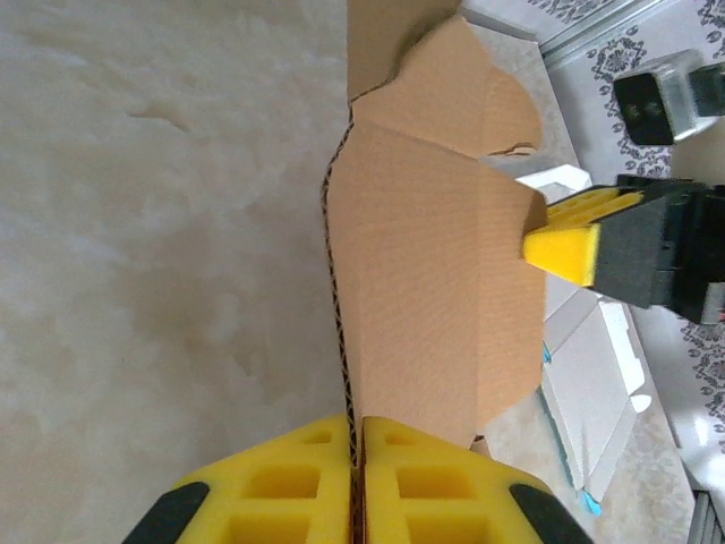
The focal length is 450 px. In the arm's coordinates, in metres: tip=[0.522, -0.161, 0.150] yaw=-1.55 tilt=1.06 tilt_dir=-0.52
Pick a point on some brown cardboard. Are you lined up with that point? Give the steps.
Brown cardboard: at (438, 297)
Spot straight below the gripper: (145, 444)
Offset right in the picture ≈ 0.070 m
Offset up in the picture ≈ 0.056 m
Picture right, in the arm's axes = (cos(yaw), sin(yaw)) = (cos(-1.55), sin(-1.55)) = (0.021, -1.000)
Picture up, in the arm's axes = (-sin(yaw), cos(yaw)) = (1.000, 0.021)
Move = offset right · picture right + offset up · picture up = 0.070 · (0.021, -1.000) + 0.056 · (1.000, 0.021) = (0.057, -0.069) m
New position = tip + move = (0.522, -0.161) + (0.057, -0.069) = (0.579, -0.230) m
Distance to move = √(0.057² + (-0.069)²) = 0.089 m
Lined up (within 0.02 m)? 0.089 ≥ 0.02, so no
